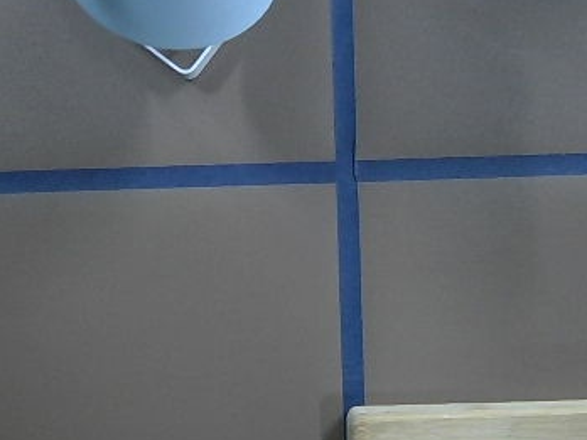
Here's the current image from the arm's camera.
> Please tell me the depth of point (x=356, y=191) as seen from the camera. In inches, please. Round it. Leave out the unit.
14
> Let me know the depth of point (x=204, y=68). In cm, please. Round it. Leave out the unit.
35
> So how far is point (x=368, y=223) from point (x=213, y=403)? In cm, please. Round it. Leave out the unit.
11
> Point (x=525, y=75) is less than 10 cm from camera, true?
no
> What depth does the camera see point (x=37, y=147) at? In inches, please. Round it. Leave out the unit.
14
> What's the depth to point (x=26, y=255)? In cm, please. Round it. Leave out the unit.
35
